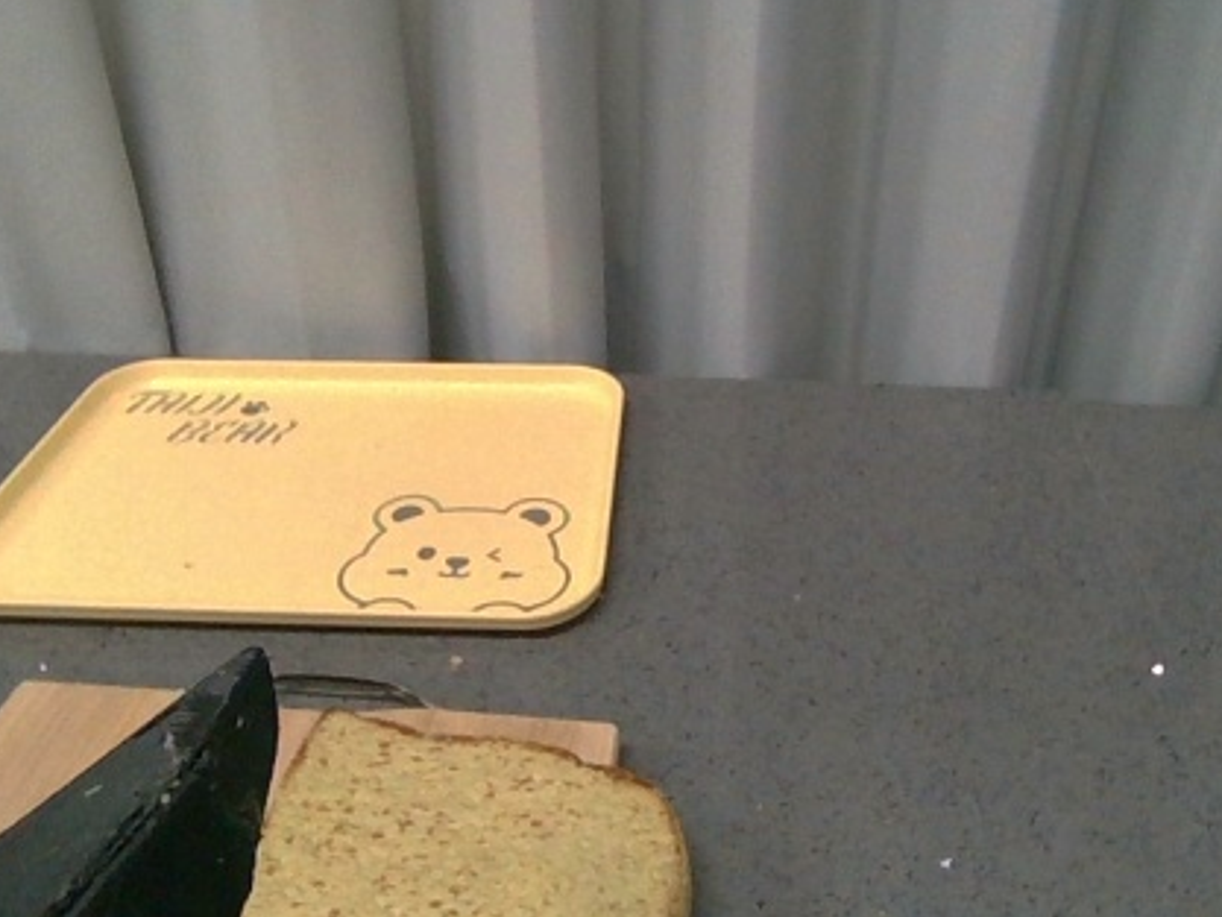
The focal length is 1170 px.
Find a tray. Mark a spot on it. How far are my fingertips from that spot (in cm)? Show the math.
Where the fingertips would meet: pixel (728, 680), depth ≈ 10.0 cm
Tray: pixel (358, 493), depth ≈ 60.7 cm
Ahead = object depth - fingertip depth = 60.7 - 10.0 = 50.7 cm
Right of the fingertips ≈ -15.2 cm
Down from the fingertips ≈ 1.6 cm
Total distance = √(ahead² + right² + down²) = √(50.7² + (-15.2)² + 1.6²) = 53.0 cm
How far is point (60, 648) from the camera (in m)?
0.508
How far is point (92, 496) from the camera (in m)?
0.608
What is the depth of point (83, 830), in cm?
7.5
